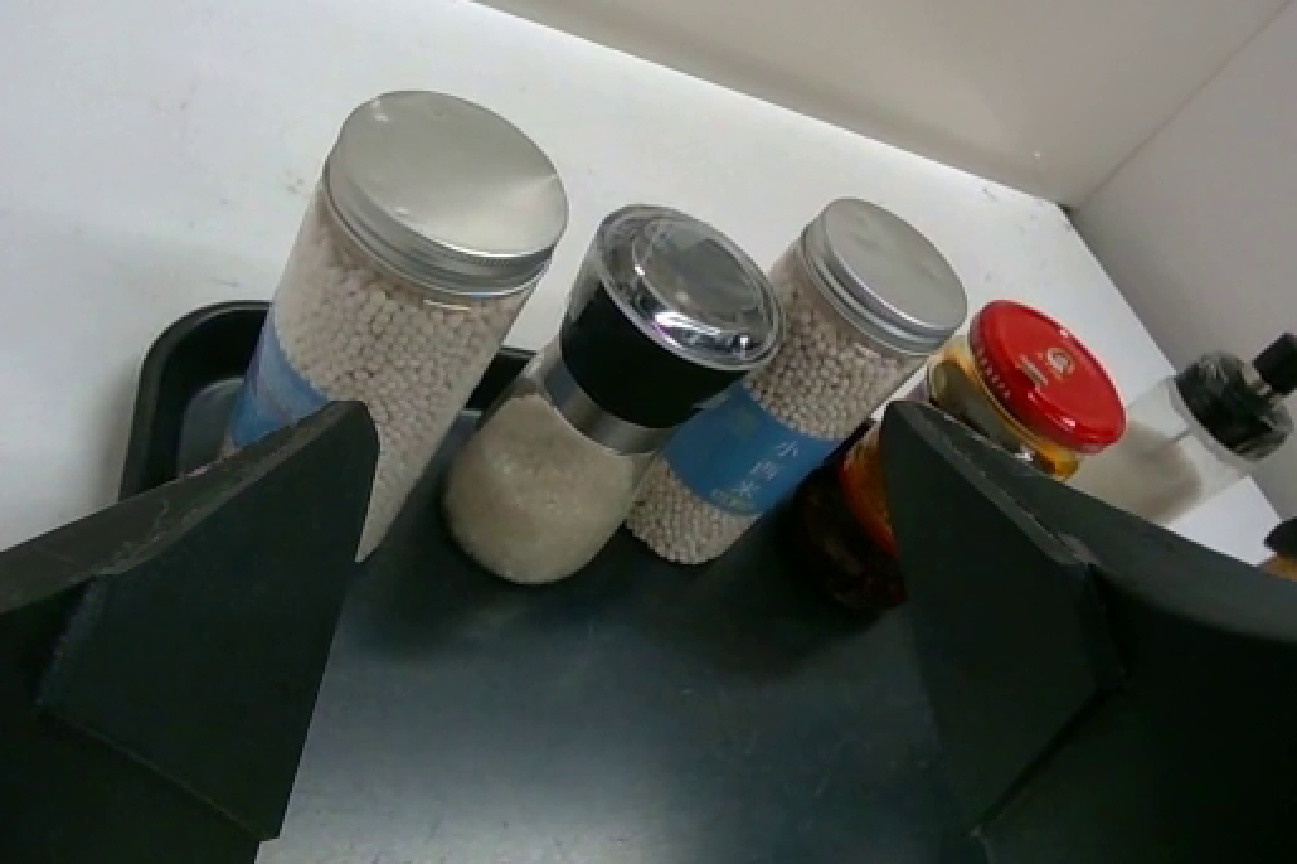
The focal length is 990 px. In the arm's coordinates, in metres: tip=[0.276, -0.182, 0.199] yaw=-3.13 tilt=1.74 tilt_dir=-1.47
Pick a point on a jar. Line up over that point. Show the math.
Jar: pixel (434, 222)
Going straight down, the gripper lands at: (282, 859)
Error right in the image ≈ -0.031 m, after correcting for the viewing angle (in raw pixels, the point is right of the landing spot)
Error up in the image ≈ 0.077 m
Image right, in the arm's axes = (cos(yaw), sin(yaw)) = (cos(-3.13), sin(-3.13)) = (-1.000, -0.012)
Image up, in the arm's axes = (-sin(yaw), cos(yaw)) = (0.012, -1.000)
Move = error right × image right + error up × image up = -0.031 × (-1.000, -0.012) + 0.077 × (0.012, -1.000) = (0.032, -0.077) m
New position = tip + move = (0.276, -0.182) + (0.032, -0.077) = (0.308, -0.259) m
Length of the move = √(0.032² + (-0.077)²) = 0.083 m
Lined up to begin with (within 0.02 m)? 0.083 ≥ 0.02, so no
